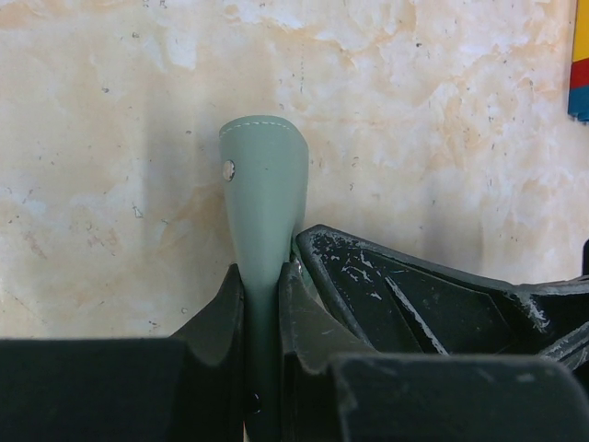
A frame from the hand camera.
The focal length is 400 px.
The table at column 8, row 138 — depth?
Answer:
about 135mm
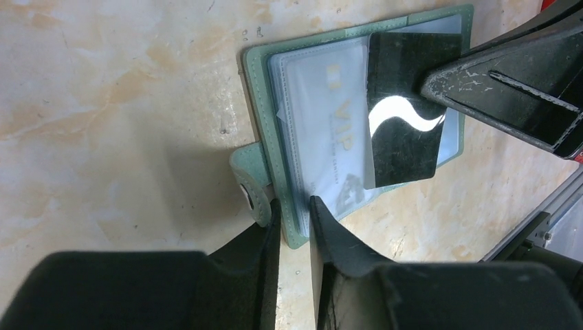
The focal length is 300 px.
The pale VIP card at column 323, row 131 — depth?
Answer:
about 144mm
